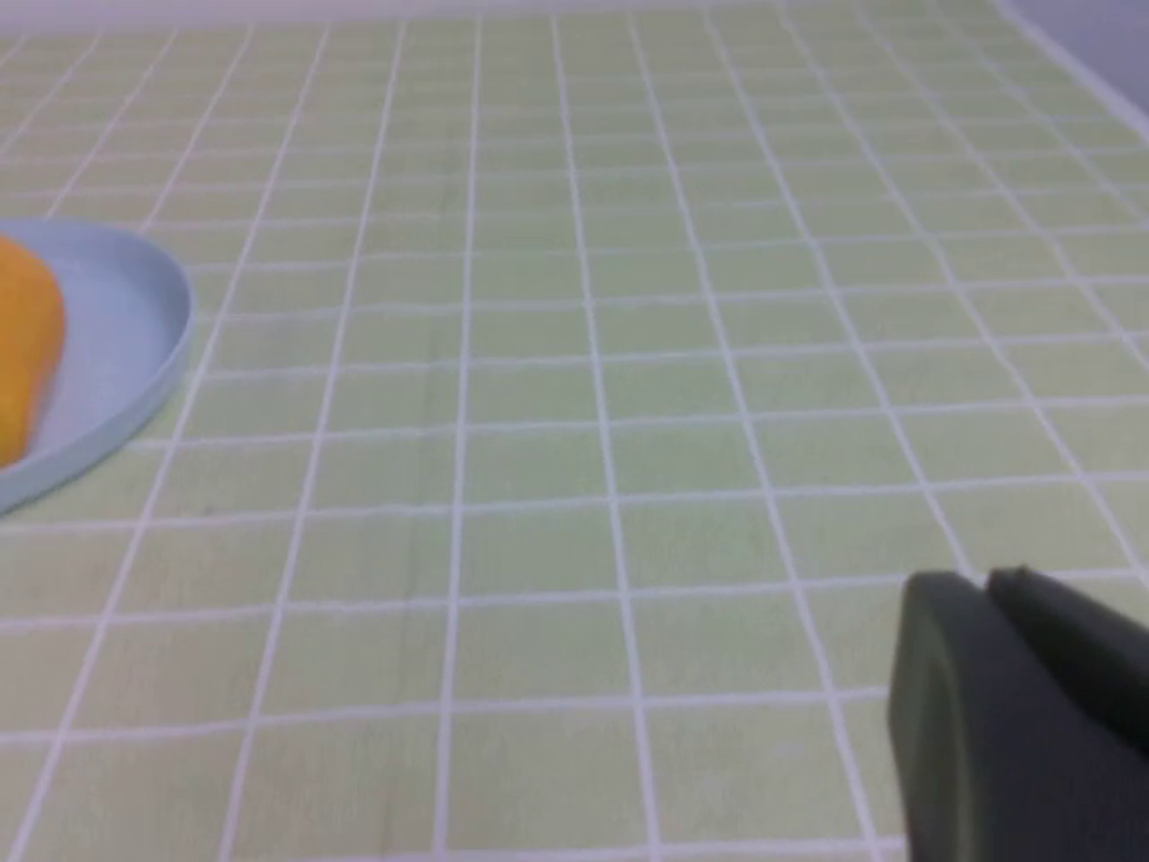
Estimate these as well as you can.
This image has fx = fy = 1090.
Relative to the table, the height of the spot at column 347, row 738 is 0.0 inches.
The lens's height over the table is 9.2 inches.
